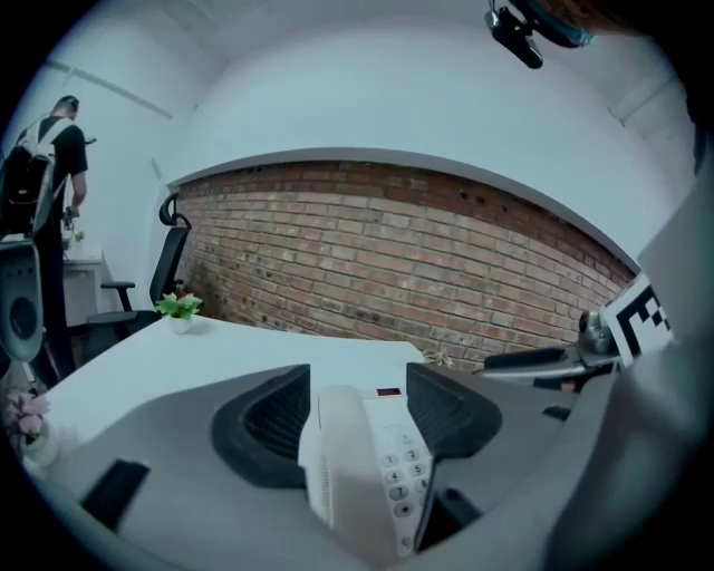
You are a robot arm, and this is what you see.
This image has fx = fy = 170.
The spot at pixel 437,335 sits 0.630 m from the camera.
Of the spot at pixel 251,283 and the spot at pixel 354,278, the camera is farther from the spot at pixel 251,283.
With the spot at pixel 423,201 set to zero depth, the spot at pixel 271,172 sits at 0.146 m.
